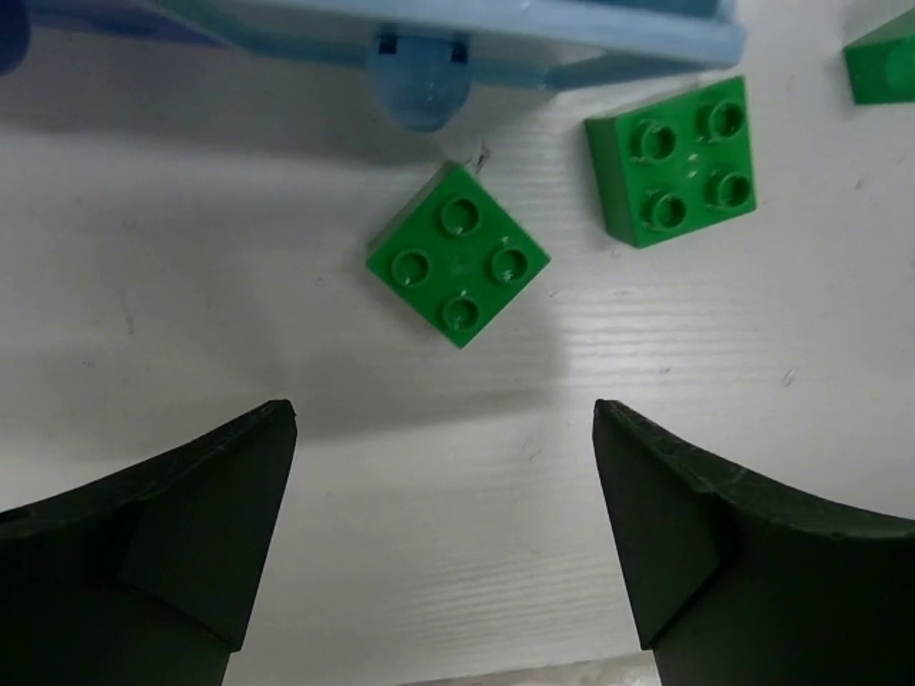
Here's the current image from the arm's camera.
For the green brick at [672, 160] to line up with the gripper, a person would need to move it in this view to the left.
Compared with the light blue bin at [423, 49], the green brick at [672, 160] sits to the right in the photo.
